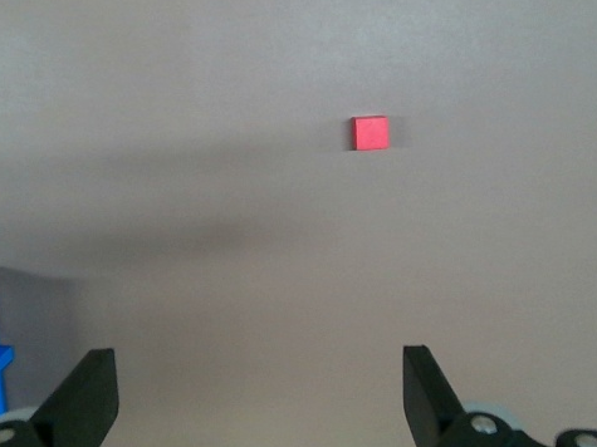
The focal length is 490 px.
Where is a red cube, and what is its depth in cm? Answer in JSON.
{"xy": [370, 127], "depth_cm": 55.9}
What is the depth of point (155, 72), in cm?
56.6
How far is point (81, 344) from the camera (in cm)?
63.6
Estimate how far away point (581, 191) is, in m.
0.586
